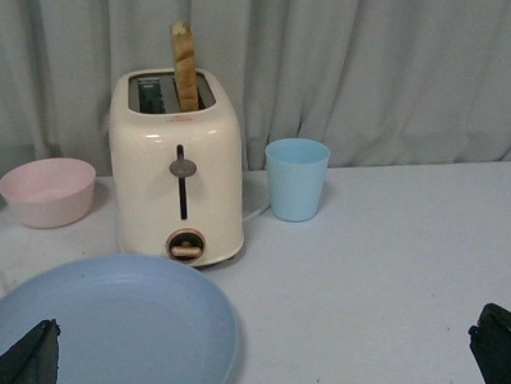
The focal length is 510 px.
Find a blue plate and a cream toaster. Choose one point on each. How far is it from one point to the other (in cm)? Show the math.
Blue plate: pixel (148, 329), depth ~ 47.0 cm
Cream toaster: pixel (174, 156), depth ~ 47.0 cm
Offset across the image ~ 16.1 cm
Depth offset = 47.0 - 47.0 = 0.0 cm
Distance = sqrt(offset across the image**2 + depth offset**2) = sqrt(16.1**2 + 0.0**2) = 16.1 cm
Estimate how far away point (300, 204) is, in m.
0.619
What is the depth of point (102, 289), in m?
0.514
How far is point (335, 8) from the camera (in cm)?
60.8
